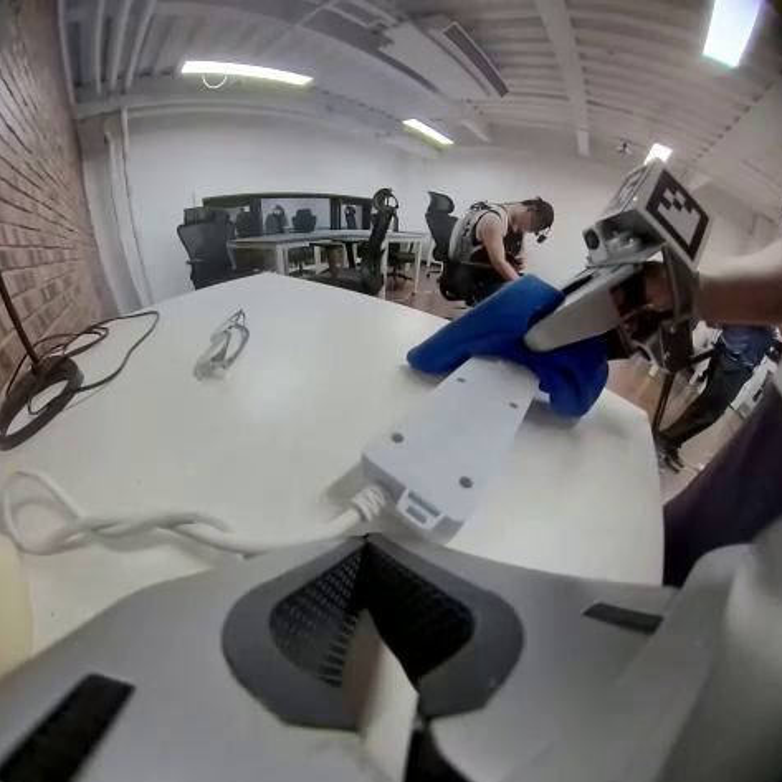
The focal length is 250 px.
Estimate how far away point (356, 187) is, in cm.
345.7
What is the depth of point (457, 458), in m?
0.12
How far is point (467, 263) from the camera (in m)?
1.54
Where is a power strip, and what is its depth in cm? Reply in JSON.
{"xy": [462, 433], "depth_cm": 13.2}
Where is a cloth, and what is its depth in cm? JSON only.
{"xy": [503, 333], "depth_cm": 17.0}
